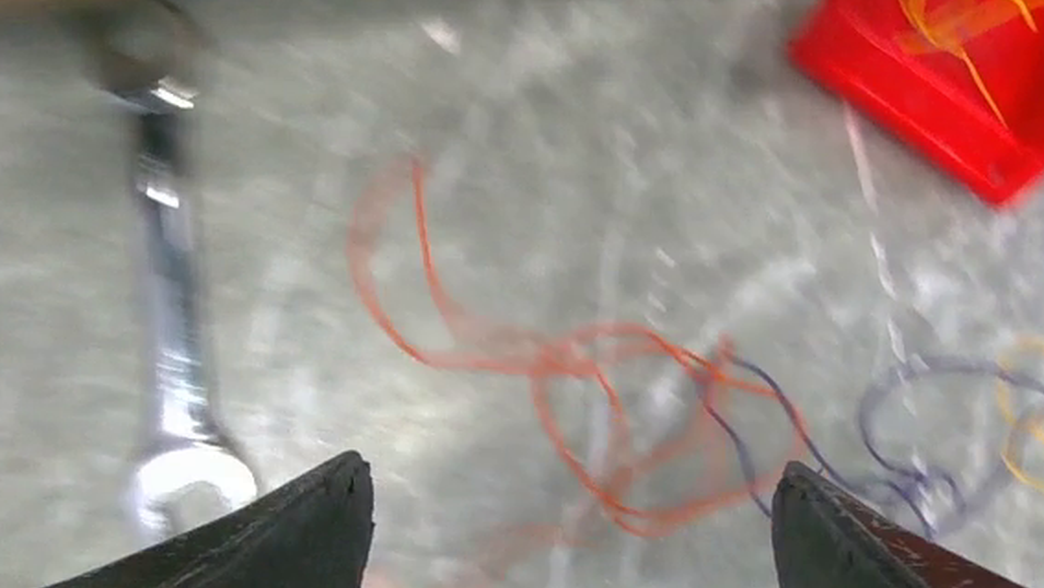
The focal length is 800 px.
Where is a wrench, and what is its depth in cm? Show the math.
Pixel: (144, 34)
Opposite edges: (131, 4), (192, 491)
Apparent span = sqrt((192 - 131)^2 + (491 - 4)^2) = 491 px
Real span ≈ 20.0 cm
Distance from the camera = focal length * real span / apparent span = 800 * 20.0 / 491 = 32.6 cm
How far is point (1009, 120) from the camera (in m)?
0.371
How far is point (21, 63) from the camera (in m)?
0.319
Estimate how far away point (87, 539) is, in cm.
31.3
